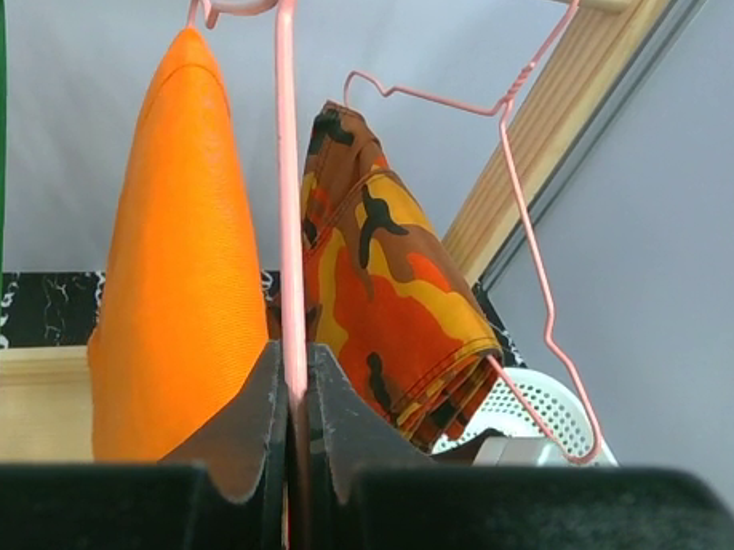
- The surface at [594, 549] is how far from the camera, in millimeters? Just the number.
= 33
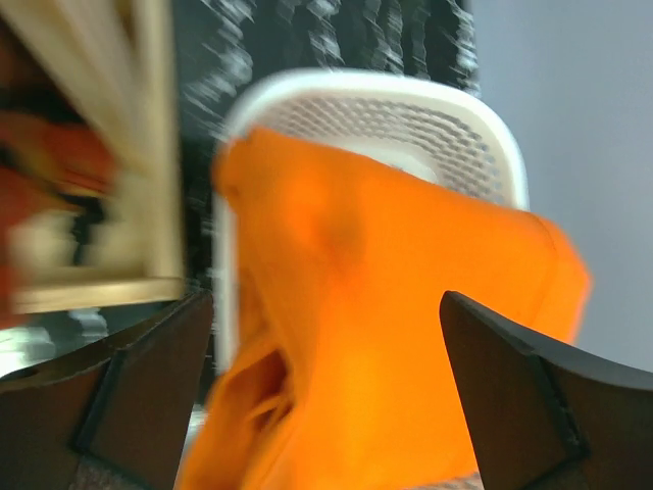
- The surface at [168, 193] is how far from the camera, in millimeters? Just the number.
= 276
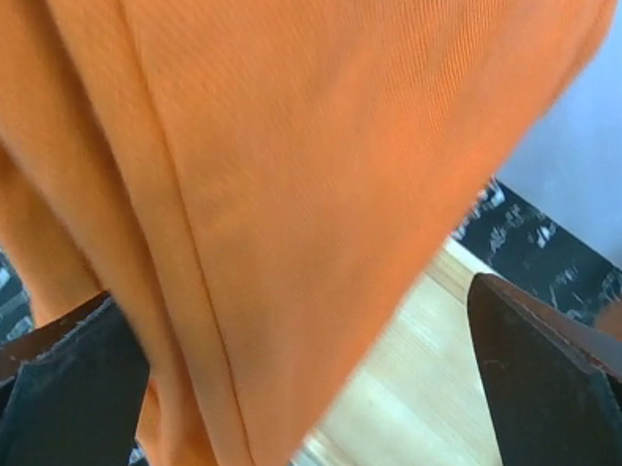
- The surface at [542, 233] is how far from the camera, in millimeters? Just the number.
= 671
